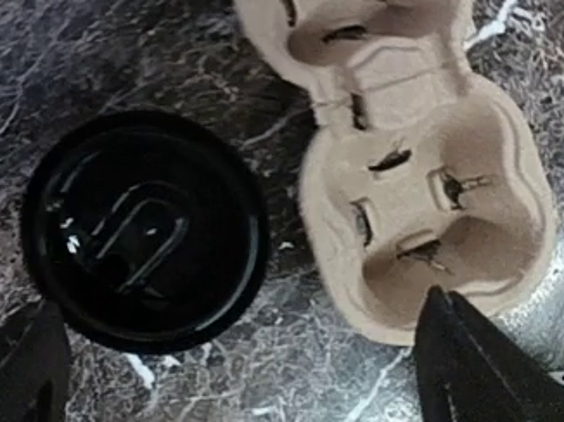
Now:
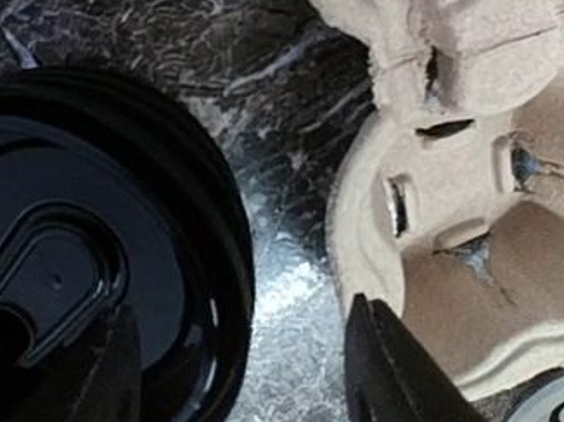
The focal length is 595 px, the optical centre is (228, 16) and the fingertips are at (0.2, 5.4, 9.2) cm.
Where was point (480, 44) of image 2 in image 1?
[375, 84]
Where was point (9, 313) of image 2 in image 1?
[118, 255]
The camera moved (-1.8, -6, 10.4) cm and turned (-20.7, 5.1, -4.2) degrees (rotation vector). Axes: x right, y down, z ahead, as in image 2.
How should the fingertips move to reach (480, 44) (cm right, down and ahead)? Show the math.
Same point in image 1: (375, 84)
Lens distortion: large, but it has little effect on this depth
With the camera's turn undone = (375, 84) rotated by (20.7, -5.1, 4.2) degrees = (325, -125)
Disparity in y = -125 - 44 = -169 px
Pixels from centre = -125 - 16 = -141 px
Depth = (focal length * move down - pixels from centre * move ahead) / disparity = (595 * (-6) - (-141) * 10.4) / (-169) = (-3570 - (-1466.4)) / (-169) = -2103.6 / (-169) = 12.4 cm
Right of the camera: about 5.6 cm
Down from the camera: about 0.6 cm
Offset = (right, down, depth) - fingertips = (5.6, 0.6, 12.4) - (0.2, 5.4, 9.2) = (5.4, -4.8, 3.2) cm
Between the fingers? no
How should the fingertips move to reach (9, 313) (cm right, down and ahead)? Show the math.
Same point in image 1: (118, 255)
Lens distortion: large, but it has little effect on this depth
With the camera's turn undone = (118, 255) rotated by (20.7, -5.1, 4.2) degrees = (63, 21)
Disparity in y = 21 - 313 = -292 px
Pixels from centre = 21 - 16 = 5 px
Depth = (focal length * move down - pixels from centre * move ahead) / disparity = (595 * (-6) - 5 * 10.4) / (-292) = (-3570 - 52) / (-292) = -3622 / (-292) = 12.4 cm
Right of the camera: about -5.3 cm
Down from the camera: about 7.2 cm
Offset = (right, down, depth) - fingertips = (-5.3, 7.2, 12.4) - (0.2, 5.4, 9.2) = (-5.5, 1.8, 3.2) cm
Between the fingers? no
